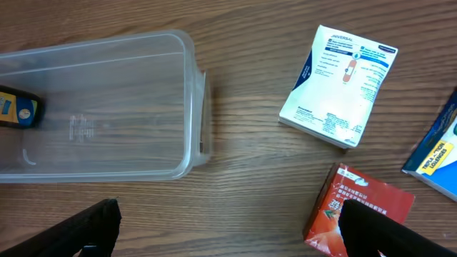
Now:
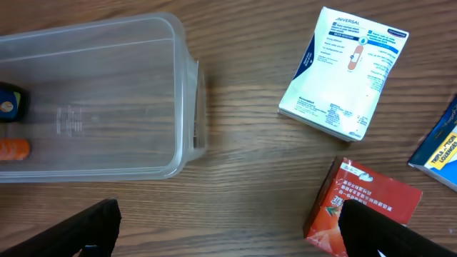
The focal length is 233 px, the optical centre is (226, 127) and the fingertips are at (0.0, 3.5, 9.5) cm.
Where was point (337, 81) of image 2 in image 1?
[333, 92]
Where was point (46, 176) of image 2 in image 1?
[57, 177]
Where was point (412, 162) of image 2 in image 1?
[405, 168]
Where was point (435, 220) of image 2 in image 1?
[430, 225]
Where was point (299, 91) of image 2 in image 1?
[298, 101]
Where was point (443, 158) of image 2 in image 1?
[433, 164]
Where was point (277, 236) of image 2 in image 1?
[278, 240]
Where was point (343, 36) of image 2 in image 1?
[338, 51]
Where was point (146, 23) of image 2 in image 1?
[158, 38]
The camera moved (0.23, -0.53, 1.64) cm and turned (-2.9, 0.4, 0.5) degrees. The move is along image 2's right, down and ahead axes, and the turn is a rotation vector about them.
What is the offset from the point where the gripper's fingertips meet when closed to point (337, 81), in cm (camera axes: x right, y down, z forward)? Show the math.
Same point in image 1: (333, 92)
Lens distortion: small
Corrected for the turn = (333, 92) rotated by (2.9, -0.4, -0.5) degrees = (332, 79)
Parallax in x = 332 - 337 = -5 px, too small to triangulate
Estimated depth ≈ 21.4 cm
Right of the camera = (x - centre x) × depth / focal length = (337 - 226) × 21.4 / 233 = 10.2 cm
Down from the camera = (y - centre y) × depth / focal length = (81 - 127) × 21.4 / 233 = -4.2 cm
Offset = (right, down, depth) - fingertips = (10.2, -4.2, 21.4) - (0.0, 3.5, 9.5) = (10.2, -7.7, 11.9) cm
Between the fingers? no
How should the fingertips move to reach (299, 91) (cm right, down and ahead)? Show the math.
Same point in image 1: (298, 101)
Lens distortion: small
Corrected for the turn = (298, 101) rotated by (2.9, -0.4, -0.5) degrees = (296, 88)
Parallax in x = 296 - 299 = -3 px, too small to triangulate
Estimated depth ≈ 22.1 cm
Right of the camera = (x - centre x) × depth / focal length = (299 - 226) × 22.1 / 233 = 6.9 cm
Down from the camera = (y - centre y) × depth / focal length = (91 - 127) × 22.1 / 233 = -3.4 cm
Offset = (right, down, depth) - fingertips = (6.9, -3.4, 22.1) - (0.0, 3.5, 9.5) = (6.9, -6.9, 12.6) cm
Between the fingers? no
